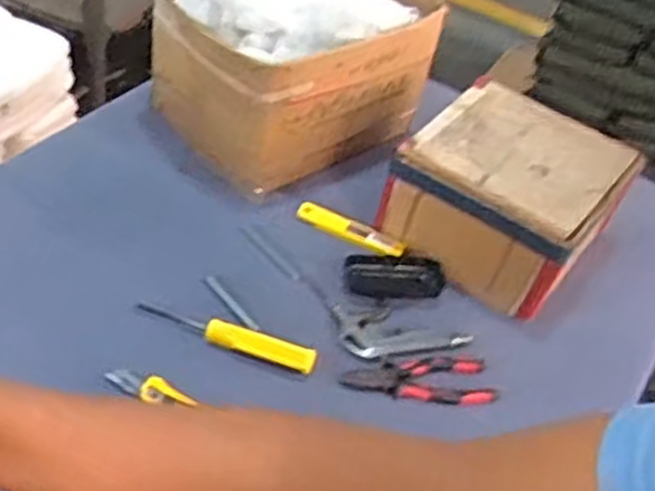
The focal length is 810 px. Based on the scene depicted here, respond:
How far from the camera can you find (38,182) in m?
0.90

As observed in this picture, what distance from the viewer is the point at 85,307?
85.5 cm

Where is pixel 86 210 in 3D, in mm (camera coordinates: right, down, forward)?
(-280, -40, 904)

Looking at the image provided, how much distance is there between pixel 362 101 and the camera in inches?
40.93

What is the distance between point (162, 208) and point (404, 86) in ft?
1.17

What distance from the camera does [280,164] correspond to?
1.05m

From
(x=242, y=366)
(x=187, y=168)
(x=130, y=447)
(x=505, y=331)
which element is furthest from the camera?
(x=187, y=168)

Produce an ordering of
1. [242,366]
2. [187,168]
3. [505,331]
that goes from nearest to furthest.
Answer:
[242,366] < [505,331] < [187,168]

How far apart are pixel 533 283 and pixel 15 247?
0.57 m

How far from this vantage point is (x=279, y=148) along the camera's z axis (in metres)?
1.02

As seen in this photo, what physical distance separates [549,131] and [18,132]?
45.75 inches

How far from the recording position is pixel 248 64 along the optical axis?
35.66 inches

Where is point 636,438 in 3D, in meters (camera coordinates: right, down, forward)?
(0.117, 0.075, 0.339)

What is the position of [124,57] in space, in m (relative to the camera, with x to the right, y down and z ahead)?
(-0.561, -0.519, 2.159)

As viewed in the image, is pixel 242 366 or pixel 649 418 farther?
pixel 242 366

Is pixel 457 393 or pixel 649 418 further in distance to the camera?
pixel 457 393

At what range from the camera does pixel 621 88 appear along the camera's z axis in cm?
204.7

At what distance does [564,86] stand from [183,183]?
133.3cm

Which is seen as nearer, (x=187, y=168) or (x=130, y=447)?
(x=130, y=447)

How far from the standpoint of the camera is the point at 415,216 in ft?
3.15

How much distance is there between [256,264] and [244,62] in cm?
23.4

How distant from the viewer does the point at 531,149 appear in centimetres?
96.6

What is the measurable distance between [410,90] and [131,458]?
33.52 inches
